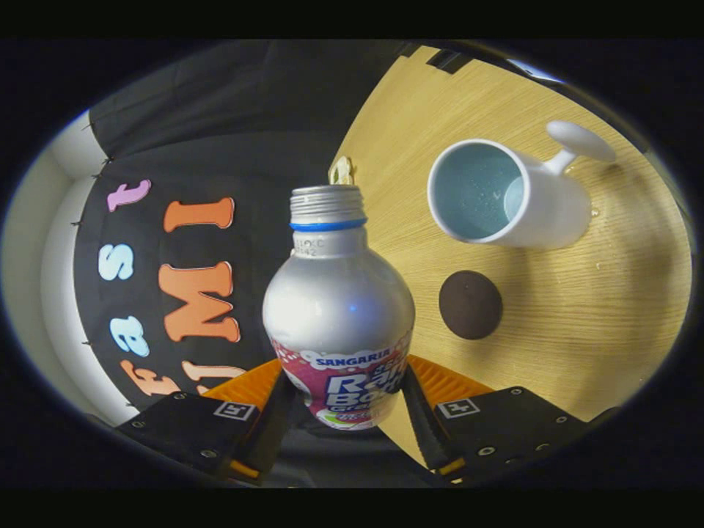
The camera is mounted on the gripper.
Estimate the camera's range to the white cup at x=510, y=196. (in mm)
Depth: 130 millimetres.

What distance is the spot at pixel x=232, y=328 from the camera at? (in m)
Maybe 0.617 metres.

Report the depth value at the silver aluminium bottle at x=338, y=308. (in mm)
About 79 millimetres from the camera.

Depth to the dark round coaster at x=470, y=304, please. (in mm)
Roughly 188 millimetres from the viewpoint.

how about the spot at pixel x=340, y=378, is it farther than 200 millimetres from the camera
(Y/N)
N

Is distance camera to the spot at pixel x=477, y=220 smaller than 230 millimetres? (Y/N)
Y

